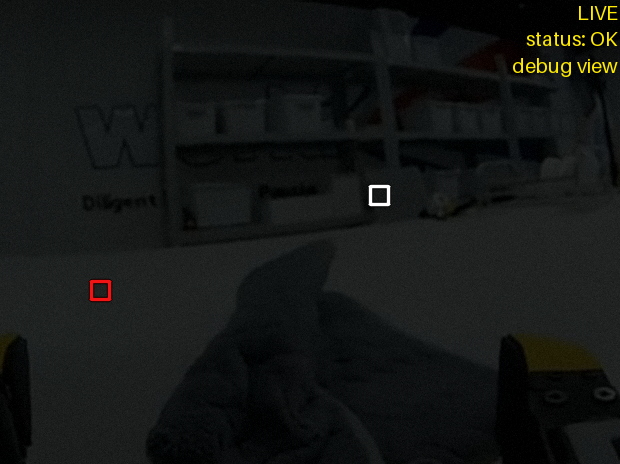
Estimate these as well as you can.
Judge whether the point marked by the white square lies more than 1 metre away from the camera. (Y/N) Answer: Y
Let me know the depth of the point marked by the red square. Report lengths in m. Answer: 0.58
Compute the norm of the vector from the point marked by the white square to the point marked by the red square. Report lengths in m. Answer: 2.04
